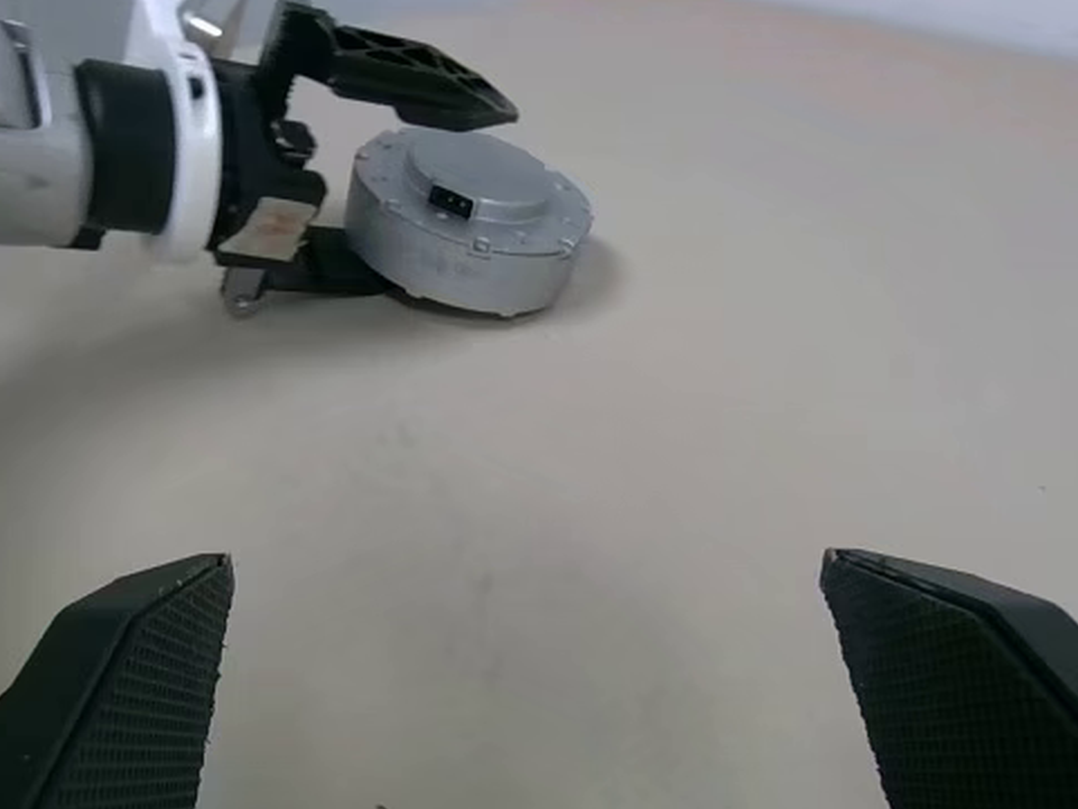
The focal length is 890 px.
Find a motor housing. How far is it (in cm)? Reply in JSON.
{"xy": [449, 252], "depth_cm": 29.3}
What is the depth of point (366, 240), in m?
0.31
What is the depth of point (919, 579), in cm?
8.5
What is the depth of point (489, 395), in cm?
28.6
